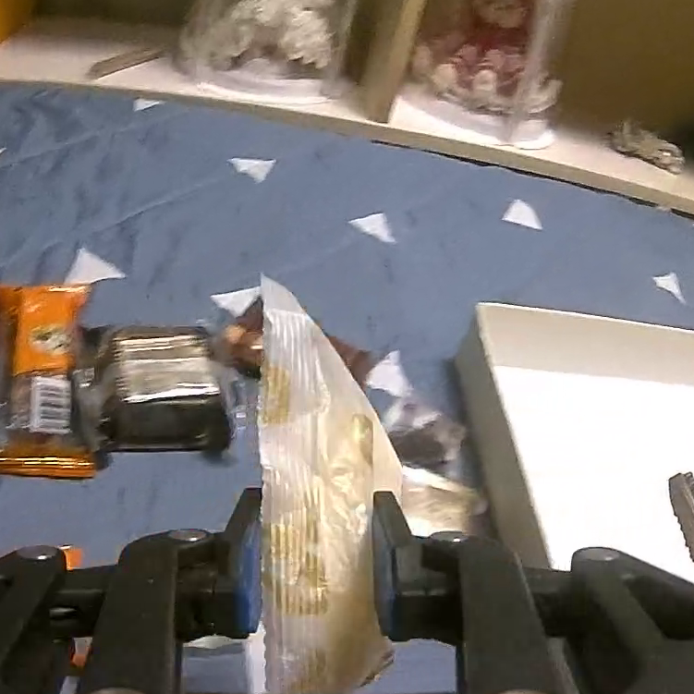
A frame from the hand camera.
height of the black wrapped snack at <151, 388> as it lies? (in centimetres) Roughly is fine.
2 cm
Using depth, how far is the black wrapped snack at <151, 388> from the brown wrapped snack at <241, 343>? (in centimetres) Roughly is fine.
8 cm
